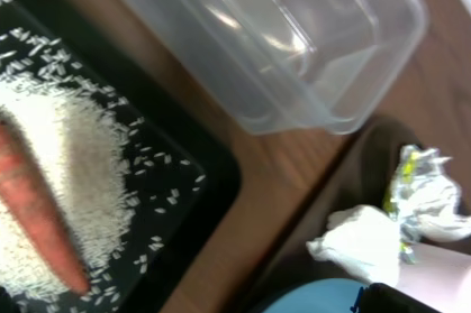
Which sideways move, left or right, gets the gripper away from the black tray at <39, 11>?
Right.
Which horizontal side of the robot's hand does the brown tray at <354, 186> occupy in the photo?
Right.
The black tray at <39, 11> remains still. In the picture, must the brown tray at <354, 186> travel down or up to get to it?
Up.
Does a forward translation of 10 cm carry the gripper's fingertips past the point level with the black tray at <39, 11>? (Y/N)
N.
